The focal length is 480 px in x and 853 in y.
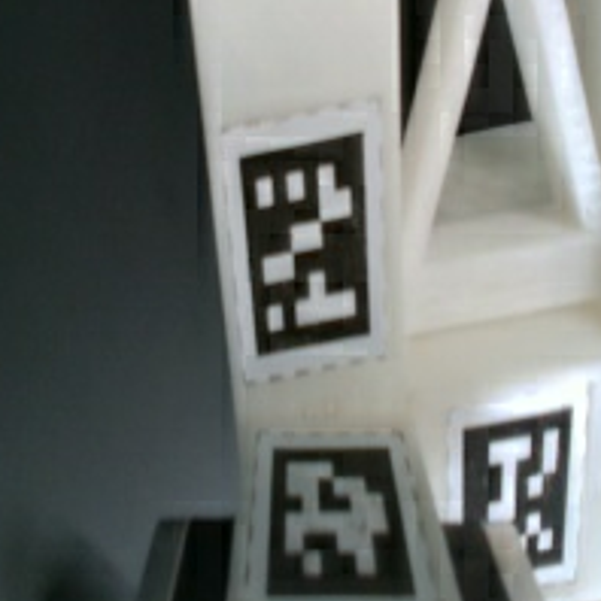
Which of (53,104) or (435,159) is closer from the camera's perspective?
(435,159)

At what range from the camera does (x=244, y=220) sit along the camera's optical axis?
0.236 ft

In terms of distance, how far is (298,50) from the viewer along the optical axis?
69 millimetres

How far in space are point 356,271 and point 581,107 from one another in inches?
1.70

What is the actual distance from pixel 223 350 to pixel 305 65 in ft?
0.414

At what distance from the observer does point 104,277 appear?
0.179 metres

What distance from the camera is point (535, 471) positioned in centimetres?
8.0

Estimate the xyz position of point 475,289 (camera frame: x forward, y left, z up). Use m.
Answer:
(0.082, -0.030, 0.001)

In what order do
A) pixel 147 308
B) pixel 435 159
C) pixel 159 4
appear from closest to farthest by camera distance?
1. pixel 435 159
2. pixel 159 4
3. pixel 147 308

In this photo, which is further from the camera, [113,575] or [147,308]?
[113,575]

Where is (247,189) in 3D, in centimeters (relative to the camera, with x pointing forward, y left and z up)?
(7.1, 0.8, 0.9)

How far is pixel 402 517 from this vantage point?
0.066m

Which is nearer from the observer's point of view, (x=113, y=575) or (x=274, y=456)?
(x=274, y=456)

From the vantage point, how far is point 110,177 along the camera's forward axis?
6.75 inches

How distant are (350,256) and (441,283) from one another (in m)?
0.018

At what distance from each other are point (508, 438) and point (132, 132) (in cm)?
13.7

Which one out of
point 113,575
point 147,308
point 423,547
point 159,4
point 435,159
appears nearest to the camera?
point 423,547

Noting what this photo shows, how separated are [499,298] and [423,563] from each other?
0.110ft

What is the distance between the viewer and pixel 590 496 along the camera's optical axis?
81 millimetres

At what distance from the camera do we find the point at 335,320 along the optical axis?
75 mm

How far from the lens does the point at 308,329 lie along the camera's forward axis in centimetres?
7.5

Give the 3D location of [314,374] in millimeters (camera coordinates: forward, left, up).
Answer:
(76, -2, -7)
